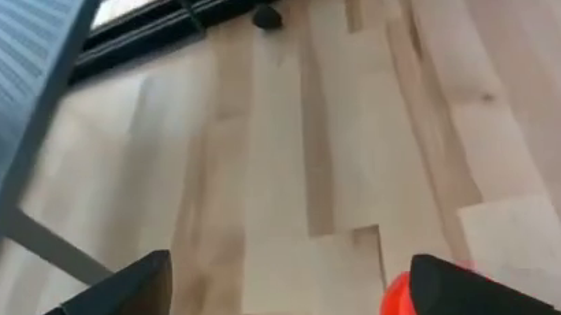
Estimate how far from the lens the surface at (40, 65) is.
Approx. 251mm.

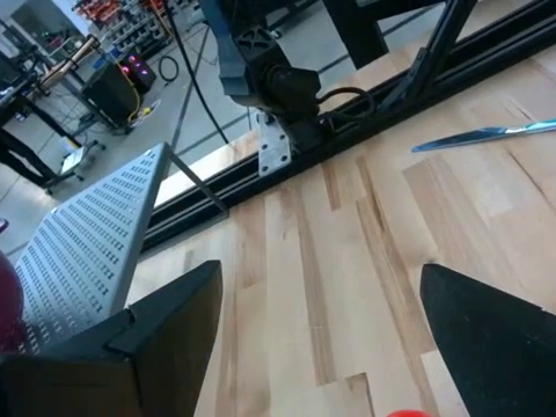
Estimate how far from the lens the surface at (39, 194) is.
Approx. 4128mm.

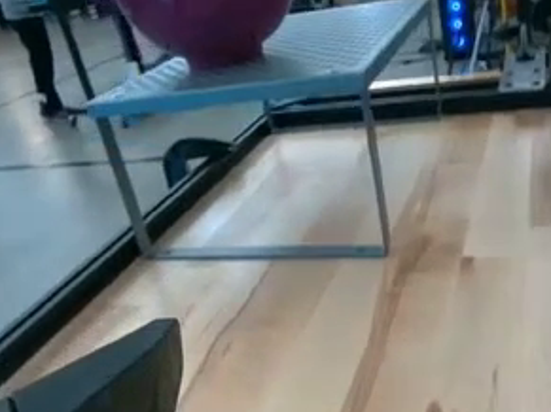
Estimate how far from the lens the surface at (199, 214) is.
Approx. 680mm.

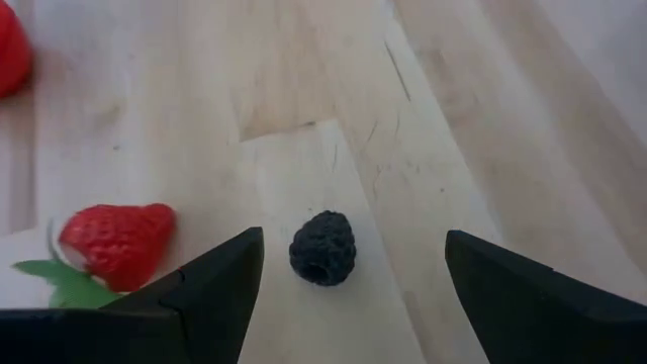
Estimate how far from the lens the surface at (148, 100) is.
Approx. 148mm.

